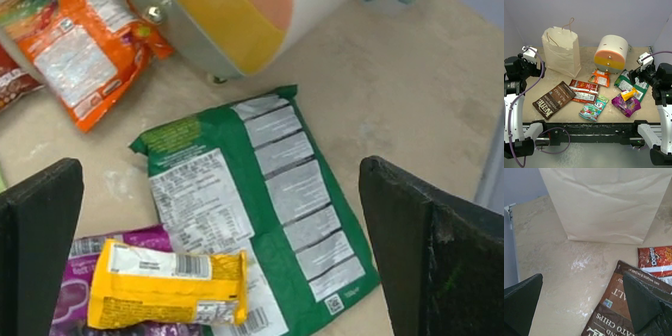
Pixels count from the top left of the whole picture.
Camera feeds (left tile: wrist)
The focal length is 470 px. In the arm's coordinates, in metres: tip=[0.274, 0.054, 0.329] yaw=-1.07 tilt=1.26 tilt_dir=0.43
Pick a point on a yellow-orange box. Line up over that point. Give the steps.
Yellow-orange box: pixel (168, 283)
Where the gripper would land: (152, 242)
Offset right in the image ≈ 0.014 m
Offset up in the image ≈ -0.031 m
Image right, in the arm's axes = (cos(yaw), sin(yaw)) = (cos(-1.07), sin(-1.07)) = (0.480, -0.877)
Image up, in the arm's axes = (-sin(yaw), cos(yaw)) = (0.877, 0.480)
Move = offset right * image right + offset up * image up = 0.014 * (0.480, -0.877) + (-0.031) * (0.877, 0.480) = (-0.020, -0.027) m
Target = tip + move = (0.274, 0.054) + (-0.020, -0.027) = (0.254, 0.027) m
Distance to move = sqrt((-0.020)^2 + (-0.027)^2) = 0.034 m
Lined up before the move (within 0.02 m)? 0.034 >= 0.02, so no
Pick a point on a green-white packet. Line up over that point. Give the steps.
Green-white packet: pixel (263, 217)
Where the gripper would land: (152, 242)
Offset right in the image ≈ 0.110 m
Offset up in the image ≈ 0.031 m
Image right, in the arm's axes = (cos(yaw), sin(yaw)) = (cos(-1.07), sin(-1.07)) = (0.480, -0.877)
Image up, in the arm's axes = (-sin(yaw), cos(yaw)) = (0.877, 0.480)
Move = offset right * image right + offset up * image up = 0.110 * (0.480, -0.877) + 0.031 * (0.877, 0.480) = (0.080, -0.082) m
Target = tip + move = (0.274, 0.054) + (0.080, -0.082) = (0.354, -0.028) m
Distance to move = sqrt(0.080^2 + (-0.082)^2) = 0.115 m
Lined up before the move (within 0.02 m)? 0.115 >= 0.02, so no
